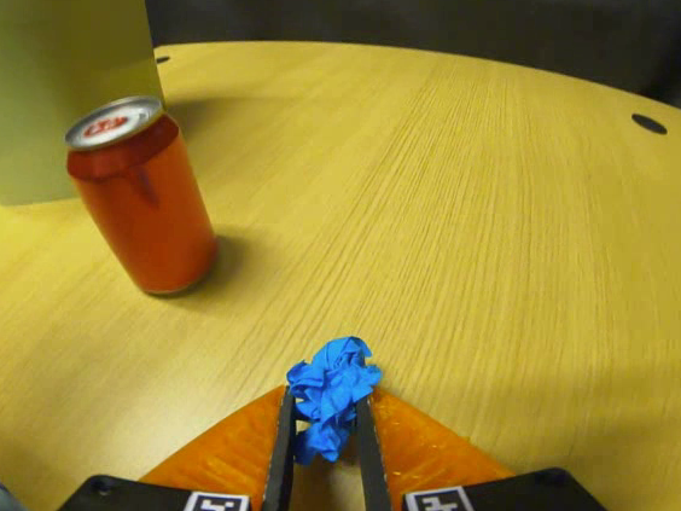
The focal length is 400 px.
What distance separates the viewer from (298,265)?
23.9cm

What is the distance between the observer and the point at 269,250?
24.9 centimetres

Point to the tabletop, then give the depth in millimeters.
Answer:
(516,238), 249 millimeters

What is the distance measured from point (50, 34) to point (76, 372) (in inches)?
10.67

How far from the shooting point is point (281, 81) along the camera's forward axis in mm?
466

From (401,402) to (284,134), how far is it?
31.2 cm

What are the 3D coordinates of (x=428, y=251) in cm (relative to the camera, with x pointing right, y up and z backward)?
(5.6, 0.2, -24.4)

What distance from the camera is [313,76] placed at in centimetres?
47.4

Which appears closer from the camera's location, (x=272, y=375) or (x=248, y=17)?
(x=272, y=375)

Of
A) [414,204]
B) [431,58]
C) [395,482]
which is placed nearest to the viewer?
[395,482]

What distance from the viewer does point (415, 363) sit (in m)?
0.189

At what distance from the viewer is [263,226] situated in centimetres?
26.6

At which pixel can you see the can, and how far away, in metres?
(141, 197), 0.168 metres

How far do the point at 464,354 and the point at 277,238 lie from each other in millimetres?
146

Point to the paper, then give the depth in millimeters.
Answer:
(329, 395), 131 millimeters

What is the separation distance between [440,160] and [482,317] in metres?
0.176

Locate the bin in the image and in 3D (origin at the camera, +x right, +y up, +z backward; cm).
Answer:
[45,69], at (-22.8, 15.7, -19.9)

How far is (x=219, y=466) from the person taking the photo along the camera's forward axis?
0.276 ft

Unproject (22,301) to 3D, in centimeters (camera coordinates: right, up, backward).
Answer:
(-23.7, -4.6, -21.7)

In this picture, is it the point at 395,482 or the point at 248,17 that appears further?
the point at 248,17

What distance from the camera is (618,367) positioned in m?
0.171
